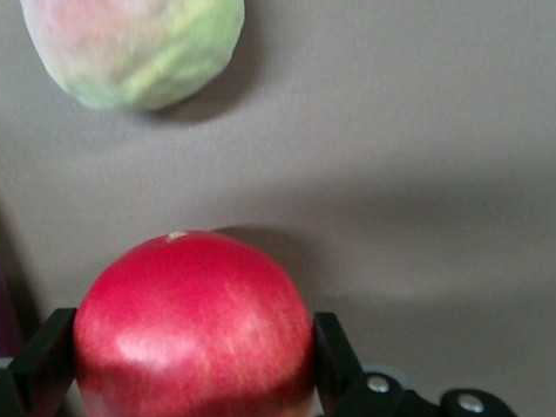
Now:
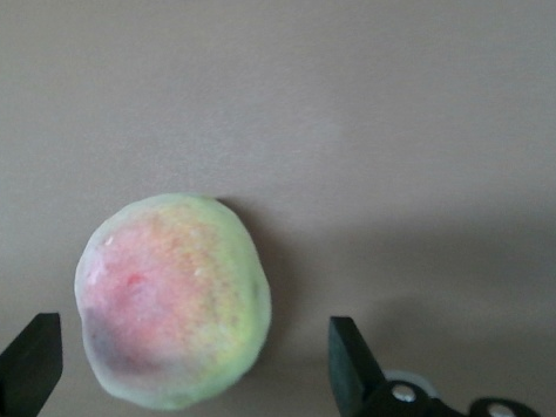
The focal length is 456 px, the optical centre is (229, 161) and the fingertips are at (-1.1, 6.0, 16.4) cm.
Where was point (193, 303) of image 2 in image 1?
out of view
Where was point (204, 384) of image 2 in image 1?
[172, 46]
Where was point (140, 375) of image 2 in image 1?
[93, 20]
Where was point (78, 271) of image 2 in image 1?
out of view
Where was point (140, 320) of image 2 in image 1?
out of view
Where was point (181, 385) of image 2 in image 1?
[144, 39]
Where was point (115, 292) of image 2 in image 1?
out of view
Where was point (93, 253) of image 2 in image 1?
out of view
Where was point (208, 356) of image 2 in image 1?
[176, 0]
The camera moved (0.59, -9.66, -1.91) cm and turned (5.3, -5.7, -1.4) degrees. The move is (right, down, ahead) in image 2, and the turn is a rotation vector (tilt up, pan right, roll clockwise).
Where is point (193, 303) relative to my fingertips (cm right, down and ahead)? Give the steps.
Match in image 1: out of view, so can't triangulate
Depth ≈ 14.7 cm
Right of the camera = (x - centre x) × depth / focal length = (193 - 229) × 14.7 / 456 = -1.2 cm
Down from the camera = (y - centre y) × depth / focal length = (303 - 161) × 14.7 / 456 = 4.6 cm
From the fingertips = (right, down, depth) - fingertips = (-1.2, 4.6, 14.7) - (-1.1, 6.0, 16.4) = (-0.1, -1.4, -1.7) cm
Between the fingers? maybe
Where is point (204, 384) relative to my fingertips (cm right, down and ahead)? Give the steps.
Match in image 1: (172, 46)
Lens distortion: small
Corrected for the turn = (172, 46) rotated by (-5.3, 5.7, 1.4) degrees = (221, 90)
Parallax in y = 90 - 384 = -294 px
Pixels from centre = 90 - 161 = -71 px
Depth = (focal length × move down - pixels from centre × move ahead) / parallax = (456 × (-9.66) - (-71) × (-1.91)) / (-294) = (-4404.96 - 135.61) / (-294) = -4540.57 / (-294) = 15.4 cm
Right of the camera = (x - centre x) × depth / focal length = (204 - 229) × 15.4 / 456 = -0.8 cm
Down from the camera = (y - centre y) × depth / focal length = (384 - 161) × 15.4 / 456 = 7.5 cm
From the fingertips = (right, down, depth) - fingertips = (-0.8, 7.5, 15.4) - (-1.1, 6.0, 16.4) = (0.3, 1.5, -1.0) cm
Between the fingers? maybe
